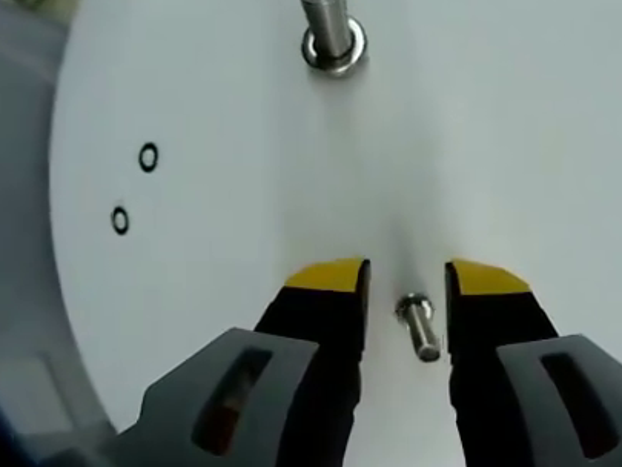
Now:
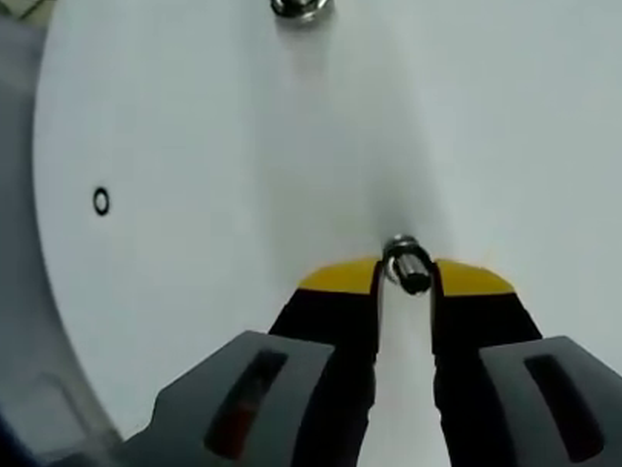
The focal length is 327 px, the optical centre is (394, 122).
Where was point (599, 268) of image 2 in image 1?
[590, 326]
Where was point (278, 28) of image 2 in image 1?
[309, 71]
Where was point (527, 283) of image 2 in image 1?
hidden
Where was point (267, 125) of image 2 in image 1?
[293, 170]
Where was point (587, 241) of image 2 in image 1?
[583, 303]
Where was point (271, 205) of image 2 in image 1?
[291, 247]
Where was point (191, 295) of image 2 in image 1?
[206, 317]
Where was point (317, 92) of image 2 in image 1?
[343, 144]
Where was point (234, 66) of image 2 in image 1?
[262, 106]
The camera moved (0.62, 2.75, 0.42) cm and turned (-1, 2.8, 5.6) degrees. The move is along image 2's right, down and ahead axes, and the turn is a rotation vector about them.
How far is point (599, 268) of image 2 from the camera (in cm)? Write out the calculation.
Same point in image 1: (590, 326)
Lens distortion: too large to triangulate
Estimated depth: about 15.5 cm
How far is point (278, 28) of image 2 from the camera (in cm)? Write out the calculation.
Same point in image 1: (309, 71)
Lens distortion: too large to triangulate
Estimated depth: about 17.7 cm
